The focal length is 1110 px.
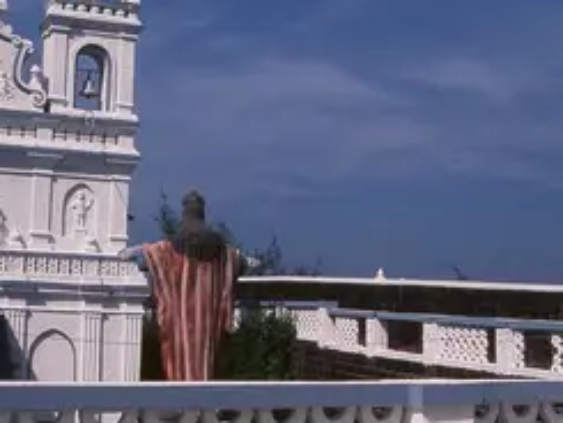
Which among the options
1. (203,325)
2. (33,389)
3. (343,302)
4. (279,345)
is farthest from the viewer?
(343,302)

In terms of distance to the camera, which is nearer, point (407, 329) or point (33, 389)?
point (33, 389)

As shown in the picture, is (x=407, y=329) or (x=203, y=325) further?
(x=407, y=329)

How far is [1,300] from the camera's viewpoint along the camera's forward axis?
62.9 feet

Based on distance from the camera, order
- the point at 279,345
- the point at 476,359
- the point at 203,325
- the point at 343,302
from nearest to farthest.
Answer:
the point at 203,325 < the point at 476,359 < the point at 279,345 < the point at 343,302

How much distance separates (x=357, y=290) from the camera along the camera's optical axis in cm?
2499

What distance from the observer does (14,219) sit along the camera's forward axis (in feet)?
64.8

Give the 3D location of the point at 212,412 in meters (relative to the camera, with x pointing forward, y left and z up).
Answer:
(5.62, 0.35, -1.02)

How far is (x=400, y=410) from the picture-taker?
6.01 metres

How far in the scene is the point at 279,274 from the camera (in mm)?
31826

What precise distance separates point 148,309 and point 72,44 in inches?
199

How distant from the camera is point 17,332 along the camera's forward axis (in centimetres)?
1922

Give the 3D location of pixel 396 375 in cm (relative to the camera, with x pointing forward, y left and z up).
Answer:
(1826, -191, -273)

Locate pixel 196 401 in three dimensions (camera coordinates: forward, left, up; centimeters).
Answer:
(549, 42, -94)

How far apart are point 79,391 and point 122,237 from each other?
15.5 metres

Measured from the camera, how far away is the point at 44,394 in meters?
5.18

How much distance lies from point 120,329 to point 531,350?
7579mm

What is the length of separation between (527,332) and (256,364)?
17.8ft

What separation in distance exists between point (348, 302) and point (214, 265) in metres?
17.0

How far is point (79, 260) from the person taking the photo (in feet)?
65.2

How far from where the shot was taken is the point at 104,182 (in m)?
20.5

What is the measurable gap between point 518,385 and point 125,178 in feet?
49.1
